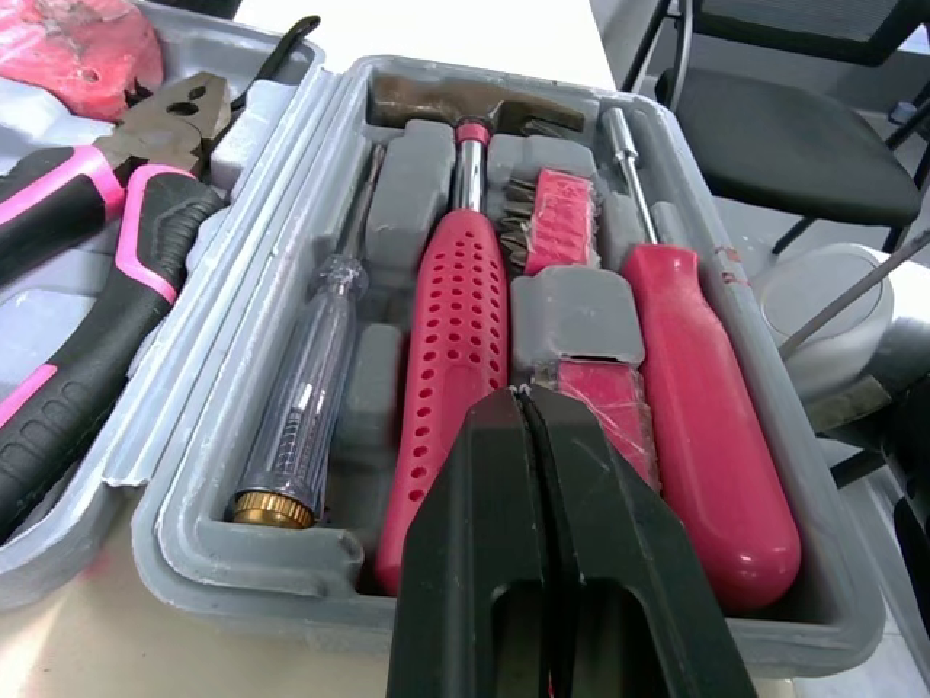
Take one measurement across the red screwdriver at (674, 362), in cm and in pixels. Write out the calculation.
Physical span ≈ 2.1 cm
Edges: (642, 374), (730, 343)
Span in the image = √((730 − 642)² + (374 − 343)²) = 93 px
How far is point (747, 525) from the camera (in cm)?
9.6
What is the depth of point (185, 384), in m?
0.100
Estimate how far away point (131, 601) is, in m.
0.089
